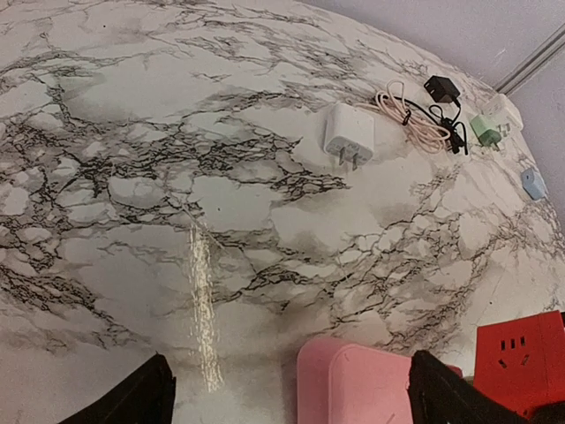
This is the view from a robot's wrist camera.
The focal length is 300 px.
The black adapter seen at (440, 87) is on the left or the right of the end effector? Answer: I'd say right.
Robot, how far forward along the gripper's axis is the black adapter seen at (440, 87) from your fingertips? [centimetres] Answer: About 34.6 cm along the axis.
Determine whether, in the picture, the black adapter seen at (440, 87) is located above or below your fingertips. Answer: In the picture, the black adapter seen at (440, 87) is above the fingertips.
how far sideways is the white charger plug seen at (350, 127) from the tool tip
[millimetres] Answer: Just about 50 mm right.
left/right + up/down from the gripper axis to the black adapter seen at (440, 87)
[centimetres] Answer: Go 21.6 cm right and 10.6 cm up.
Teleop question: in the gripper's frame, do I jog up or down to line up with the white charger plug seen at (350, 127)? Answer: It's up.
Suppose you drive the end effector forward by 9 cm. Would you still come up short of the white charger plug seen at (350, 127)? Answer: yes
